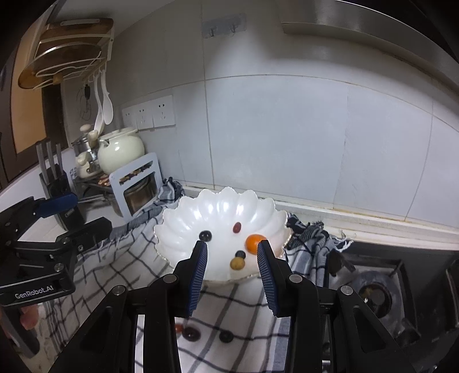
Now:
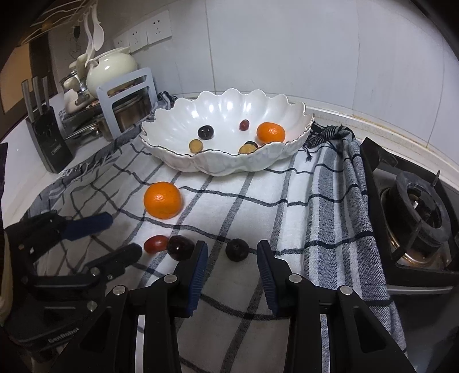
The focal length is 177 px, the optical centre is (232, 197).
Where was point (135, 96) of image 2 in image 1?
[143, 180]
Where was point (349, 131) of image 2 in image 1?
[324, 235]
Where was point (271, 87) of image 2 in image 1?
[262, 187]
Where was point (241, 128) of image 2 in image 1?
[234, 231]
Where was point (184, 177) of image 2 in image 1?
hidden
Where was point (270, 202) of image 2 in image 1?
[250, 304]
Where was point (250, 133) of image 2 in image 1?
[241, 236]
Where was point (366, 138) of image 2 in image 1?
[333, 249]
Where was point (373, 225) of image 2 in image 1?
hidden
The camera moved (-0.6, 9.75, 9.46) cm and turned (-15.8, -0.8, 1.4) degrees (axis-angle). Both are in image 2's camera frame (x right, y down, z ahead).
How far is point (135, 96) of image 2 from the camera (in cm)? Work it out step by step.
Same point in image 1: (143, 180)
Lens distortion: too large to triangulate
Depth: about 37.2 cm
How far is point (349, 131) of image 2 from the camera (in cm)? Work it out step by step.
Same point in image 1: (324, 235)
Lens distortion: too large to triangulate
Depth: about 24.5 cm
